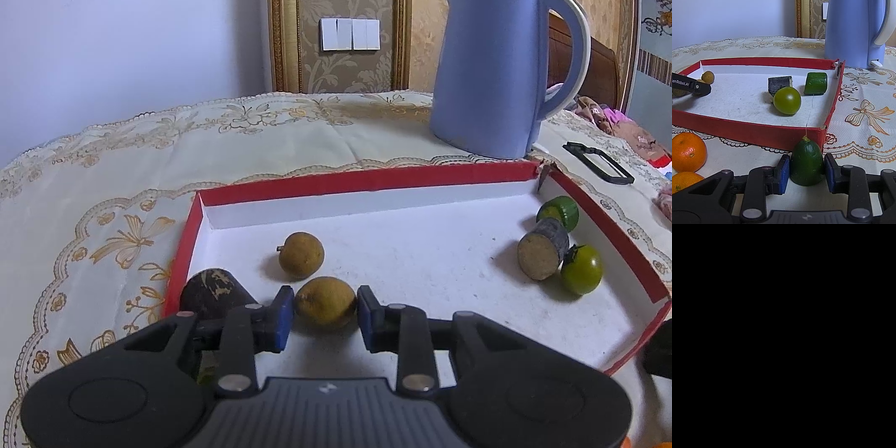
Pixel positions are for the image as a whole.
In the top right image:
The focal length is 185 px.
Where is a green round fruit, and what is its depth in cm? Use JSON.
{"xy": [787, 100], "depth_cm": 22.2}
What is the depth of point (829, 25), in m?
0.38
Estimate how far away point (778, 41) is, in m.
0.61
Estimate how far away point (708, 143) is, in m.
0.19
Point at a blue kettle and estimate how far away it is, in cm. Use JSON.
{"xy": [855, 18], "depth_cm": 32.9}
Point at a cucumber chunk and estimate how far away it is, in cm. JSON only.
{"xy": [815, 84], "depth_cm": 26.1}
